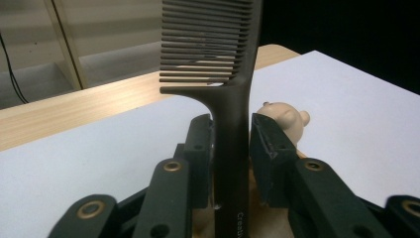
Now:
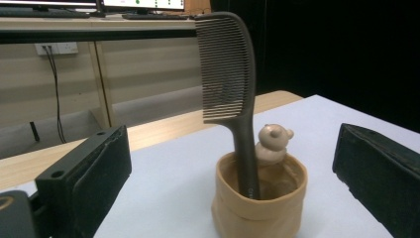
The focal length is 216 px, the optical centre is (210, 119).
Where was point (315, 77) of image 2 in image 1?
[310, 30]
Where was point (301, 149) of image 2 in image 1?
hidden
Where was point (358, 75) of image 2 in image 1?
[358, 29]
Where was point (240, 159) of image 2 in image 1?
[222, 164]
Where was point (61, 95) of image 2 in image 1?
[12, 45]
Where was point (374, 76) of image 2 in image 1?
[378, 31]
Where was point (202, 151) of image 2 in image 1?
[172, 126]
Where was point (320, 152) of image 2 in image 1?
[324, 126]
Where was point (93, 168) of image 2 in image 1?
on the gripper
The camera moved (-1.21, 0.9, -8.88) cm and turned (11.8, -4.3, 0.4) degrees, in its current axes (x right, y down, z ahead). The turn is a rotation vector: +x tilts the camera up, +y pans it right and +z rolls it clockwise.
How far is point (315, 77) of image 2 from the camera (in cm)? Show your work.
In image 1: (310, 30)
Lens distortion: small
With the camera's turn undone = (310, 30) rotated by (-11.8, 4.3, -0.4) degrees = (323, 76)
Shift in x = 323 - 315 = 8 px, too small to triangulate
Estimated depth: about 96.3 cm
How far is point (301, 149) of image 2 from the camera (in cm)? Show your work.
In image 1: hidden, so can't triangulate
Estimated depth: about 34.0 cm
